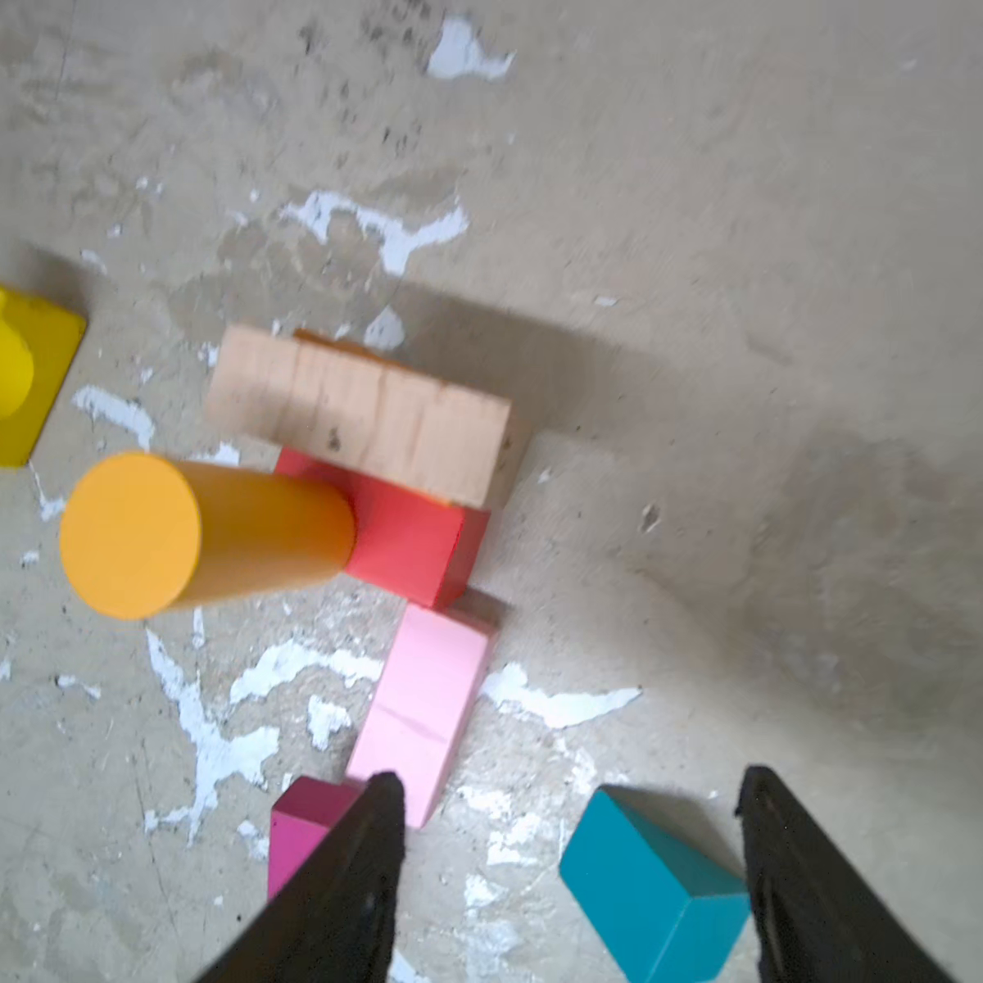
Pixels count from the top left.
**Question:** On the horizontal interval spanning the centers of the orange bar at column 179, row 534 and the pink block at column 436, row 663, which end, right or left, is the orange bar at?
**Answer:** left

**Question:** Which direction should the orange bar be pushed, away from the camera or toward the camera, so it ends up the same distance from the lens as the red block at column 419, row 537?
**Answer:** away from the camera

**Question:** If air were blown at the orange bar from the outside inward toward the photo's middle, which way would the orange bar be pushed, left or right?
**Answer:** right

